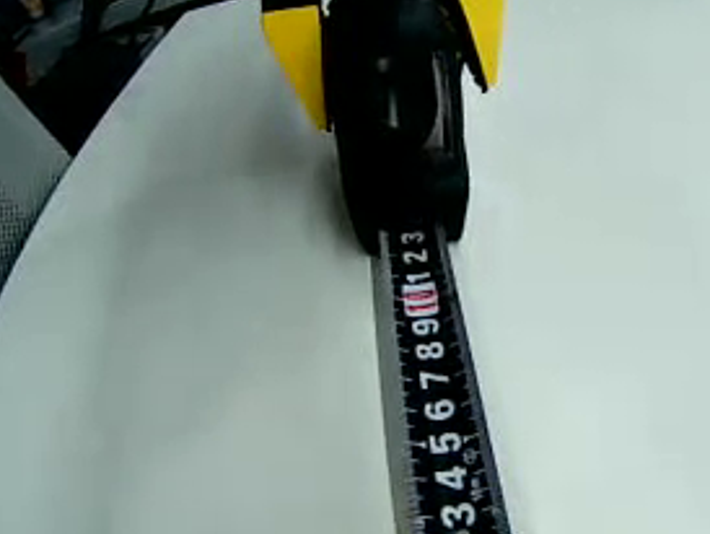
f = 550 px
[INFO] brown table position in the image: Not in the image.
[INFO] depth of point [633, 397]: 142 millimetres.
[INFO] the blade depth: 131 millimetres.
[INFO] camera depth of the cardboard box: No cardboard box visible.
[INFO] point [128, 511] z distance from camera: 146 millimetres.
